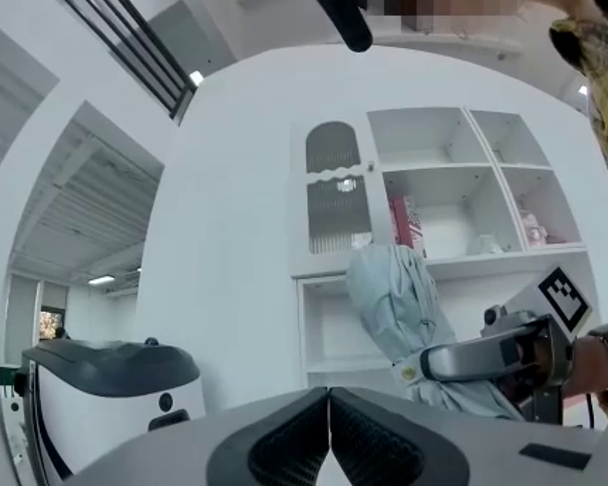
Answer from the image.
Measured from the camera, the surface at (193,316) is 95.5 centimeters away.
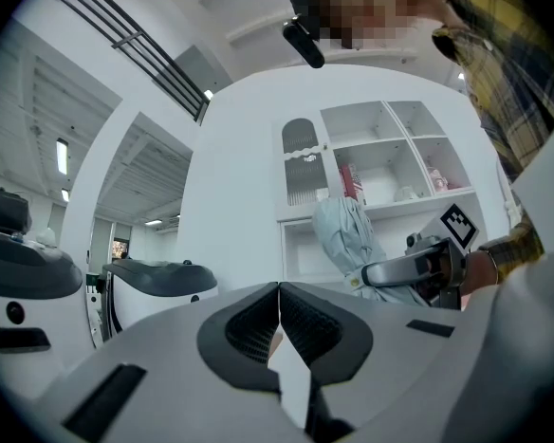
Measured from the camera, the surface at (219,177) is 118.0 centimeters away.
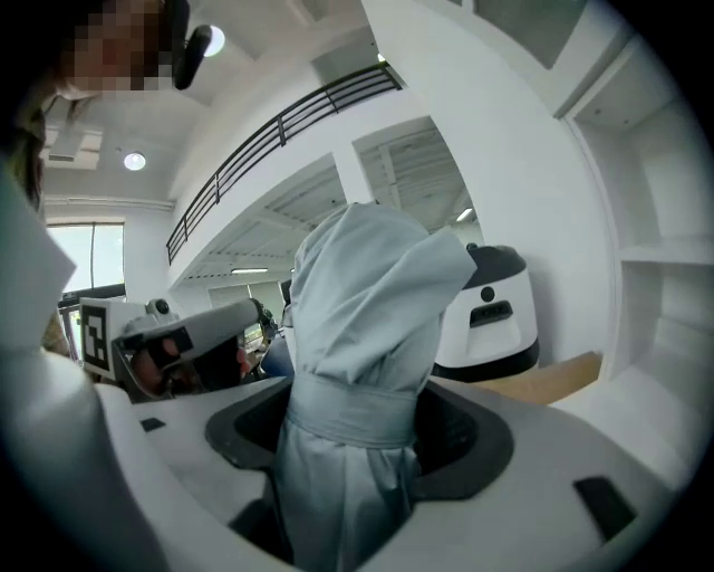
Measured from the camera, the umbrella at (363,324) is 7.4 centimeters away.
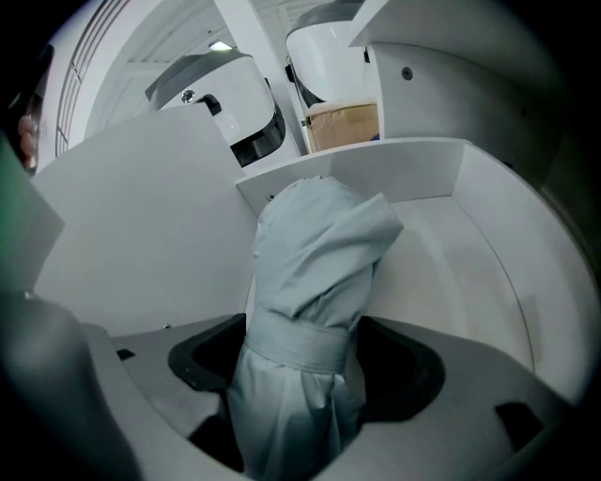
Measured from the camera, the umbrella at (315,253) is 6.1 centimeters away.
